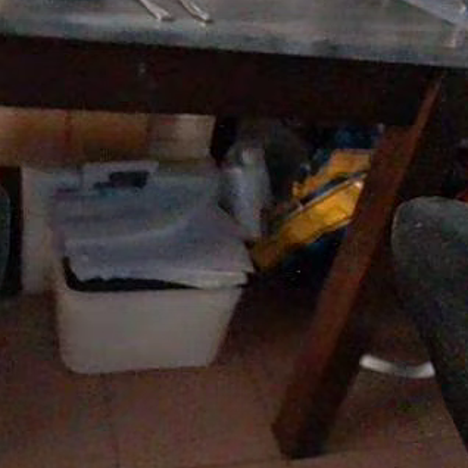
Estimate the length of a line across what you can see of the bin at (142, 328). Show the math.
Actual span ≈ 30.8 cm
Edge pixels: (57, 321), (224, 336)
Span in the image = sqrt((224 - 57)^2 + (336 - 321)^2) = 168 px
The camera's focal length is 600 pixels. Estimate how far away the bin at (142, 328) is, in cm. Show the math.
Distance from the camera = focal length * actual span / span in the image = 600 * 30.8 / 168 = 110.0 cm
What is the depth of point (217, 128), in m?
1.256
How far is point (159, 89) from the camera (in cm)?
57.1
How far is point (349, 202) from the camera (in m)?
1.039
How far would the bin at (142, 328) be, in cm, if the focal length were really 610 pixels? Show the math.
Distance from the camera = focal length * actual span / span in the image = 610 * 30.8 / 168 = 111.8 cm
